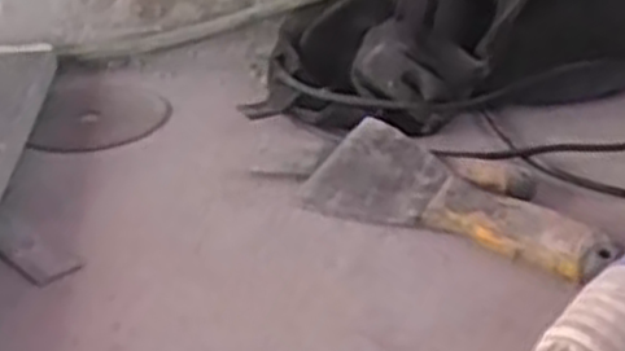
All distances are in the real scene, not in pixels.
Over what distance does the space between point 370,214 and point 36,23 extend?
0.345m

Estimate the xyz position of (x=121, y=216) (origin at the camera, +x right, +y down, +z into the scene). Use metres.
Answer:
(-0.107, 0.023, 0.567)

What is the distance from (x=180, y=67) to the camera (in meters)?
0.758

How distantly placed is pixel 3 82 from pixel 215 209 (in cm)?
20.2

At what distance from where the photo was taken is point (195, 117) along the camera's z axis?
68.0cm

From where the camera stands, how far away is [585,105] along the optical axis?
67.1 centimetres

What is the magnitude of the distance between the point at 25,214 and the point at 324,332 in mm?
201

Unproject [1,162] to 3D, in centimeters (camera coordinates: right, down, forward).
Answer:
(-16.9, -0.7, 55.2)

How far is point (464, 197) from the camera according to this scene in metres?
0.523

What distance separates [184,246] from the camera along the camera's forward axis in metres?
0.537

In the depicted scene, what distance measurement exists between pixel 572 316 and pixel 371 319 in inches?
4.13

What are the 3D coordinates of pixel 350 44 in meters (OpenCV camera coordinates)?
(0.027, -0.091, 0.686)

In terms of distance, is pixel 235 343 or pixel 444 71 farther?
pixel 444 71

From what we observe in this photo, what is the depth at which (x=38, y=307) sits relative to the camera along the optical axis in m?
0.484

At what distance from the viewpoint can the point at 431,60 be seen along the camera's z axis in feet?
2.039

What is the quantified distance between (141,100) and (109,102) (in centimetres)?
2.3

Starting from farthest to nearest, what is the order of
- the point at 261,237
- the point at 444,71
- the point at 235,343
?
the point at 444,71 → the point at 261,237 → the point at 235,343

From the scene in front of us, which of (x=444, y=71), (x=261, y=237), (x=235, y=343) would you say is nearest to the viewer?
(x=235, y=343)

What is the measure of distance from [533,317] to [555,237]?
1.74 inches

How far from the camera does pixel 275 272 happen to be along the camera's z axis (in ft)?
1.659

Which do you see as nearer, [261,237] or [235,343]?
[235,343]

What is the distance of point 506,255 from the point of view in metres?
0.500

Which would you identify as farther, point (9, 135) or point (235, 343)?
point (9, 135)
